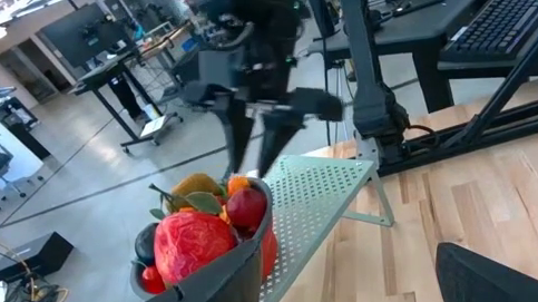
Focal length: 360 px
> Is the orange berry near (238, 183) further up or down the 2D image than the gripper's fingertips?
up
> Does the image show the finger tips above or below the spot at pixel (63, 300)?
above
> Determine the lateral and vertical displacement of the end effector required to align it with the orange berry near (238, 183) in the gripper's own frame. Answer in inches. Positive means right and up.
-4.4, -3.6
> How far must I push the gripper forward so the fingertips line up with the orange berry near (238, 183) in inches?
13.4
